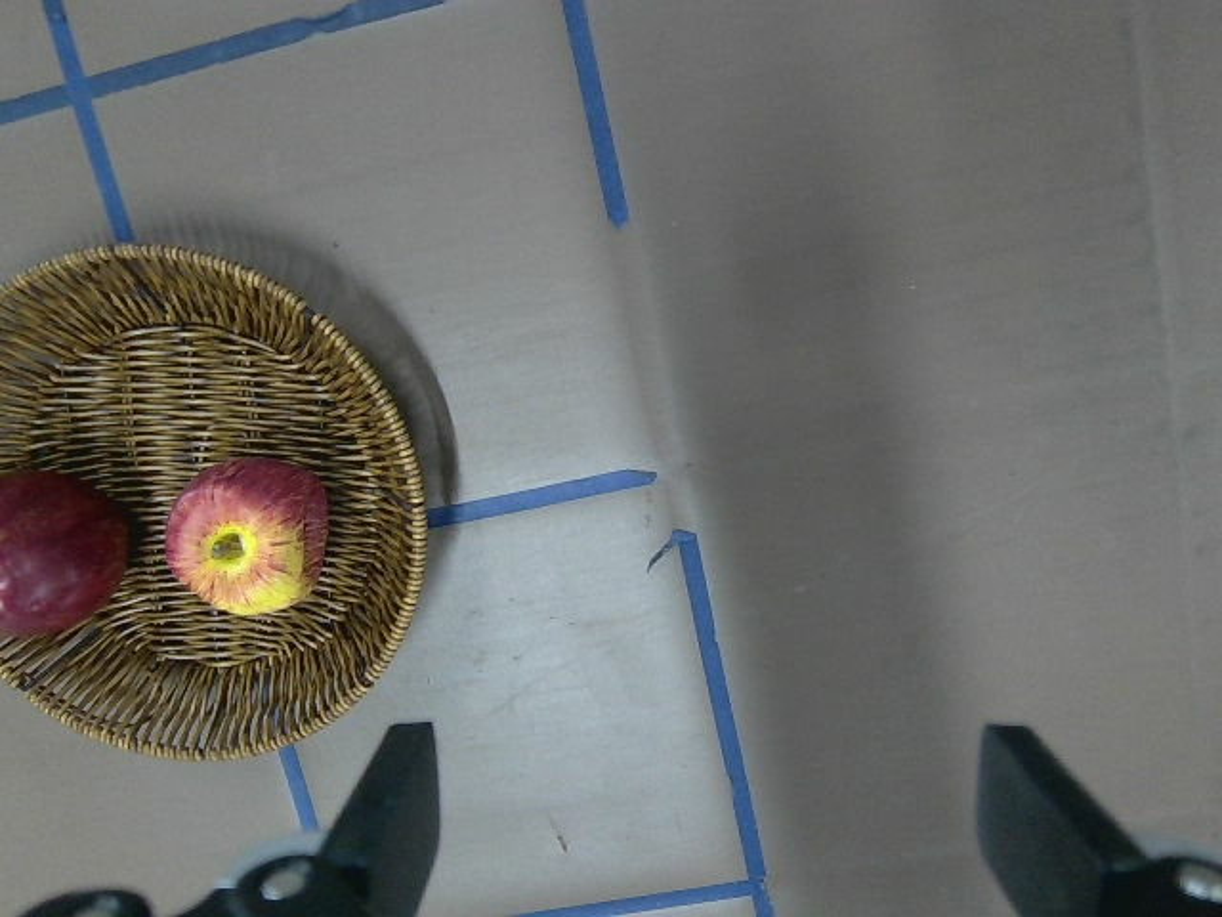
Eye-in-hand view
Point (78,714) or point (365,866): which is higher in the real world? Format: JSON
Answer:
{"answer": "point (365,866)"}
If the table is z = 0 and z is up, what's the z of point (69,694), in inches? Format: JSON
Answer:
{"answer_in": 1.3}
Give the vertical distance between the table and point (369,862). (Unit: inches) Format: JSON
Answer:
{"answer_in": 13.5}
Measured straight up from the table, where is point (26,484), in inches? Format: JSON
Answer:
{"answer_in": 2.0}
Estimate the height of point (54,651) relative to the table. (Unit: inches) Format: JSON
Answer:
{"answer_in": 1.0}
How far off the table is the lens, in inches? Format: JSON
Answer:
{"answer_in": 17.1}
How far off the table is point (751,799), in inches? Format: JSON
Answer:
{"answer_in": 0.0}
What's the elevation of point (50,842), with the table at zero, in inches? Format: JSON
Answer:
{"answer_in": 0.0}
